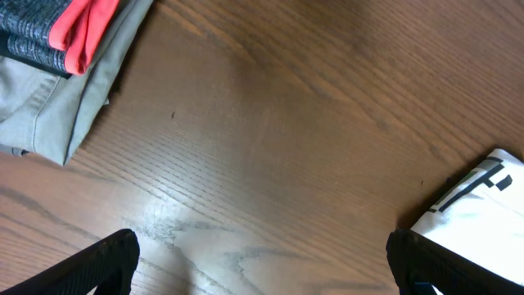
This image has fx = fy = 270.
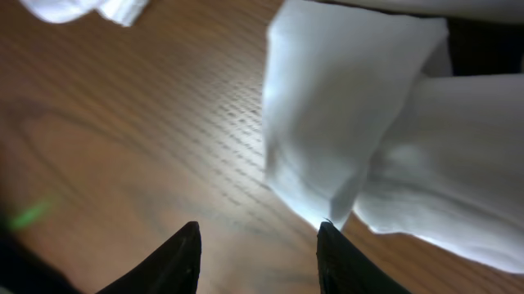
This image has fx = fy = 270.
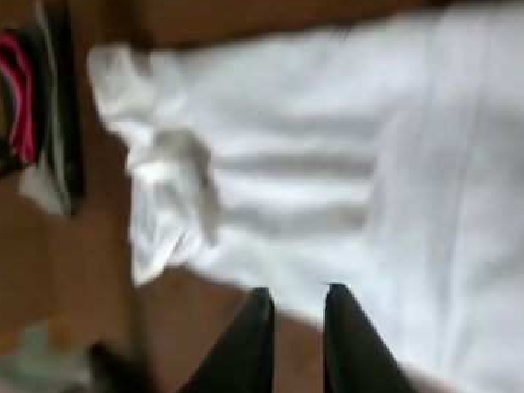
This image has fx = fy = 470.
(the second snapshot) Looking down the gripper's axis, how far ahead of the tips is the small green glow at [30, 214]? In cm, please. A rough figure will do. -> 11
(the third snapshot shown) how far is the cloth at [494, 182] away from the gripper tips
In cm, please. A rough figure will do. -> 12
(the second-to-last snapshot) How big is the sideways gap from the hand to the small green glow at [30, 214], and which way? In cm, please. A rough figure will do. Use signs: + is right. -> -20
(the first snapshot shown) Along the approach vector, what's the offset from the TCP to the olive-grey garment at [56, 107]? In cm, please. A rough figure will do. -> 15
